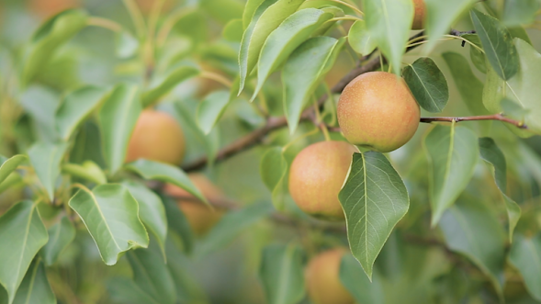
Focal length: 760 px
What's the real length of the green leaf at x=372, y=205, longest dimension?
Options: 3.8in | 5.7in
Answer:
3.8in
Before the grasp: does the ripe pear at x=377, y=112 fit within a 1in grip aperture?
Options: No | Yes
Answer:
No
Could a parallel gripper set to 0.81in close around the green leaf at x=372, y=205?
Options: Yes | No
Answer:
No
